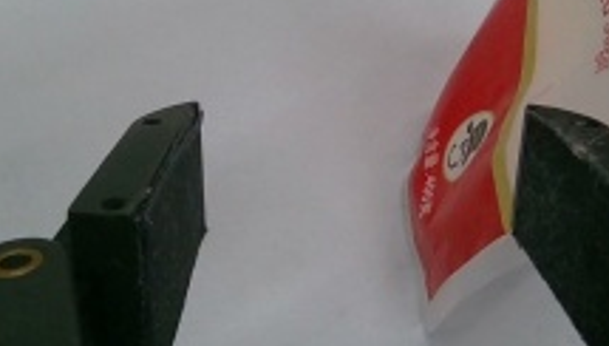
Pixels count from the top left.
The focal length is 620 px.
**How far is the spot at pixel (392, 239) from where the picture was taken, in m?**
0.198 m.

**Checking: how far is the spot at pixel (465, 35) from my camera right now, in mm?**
249 mm.

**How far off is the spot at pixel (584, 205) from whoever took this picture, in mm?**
84 mm.

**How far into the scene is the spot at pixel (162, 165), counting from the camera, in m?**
0.086 m.

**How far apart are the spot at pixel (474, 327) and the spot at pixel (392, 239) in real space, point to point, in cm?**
3.6 cm.

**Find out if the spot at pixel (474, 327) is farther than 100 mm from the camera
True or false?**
True.

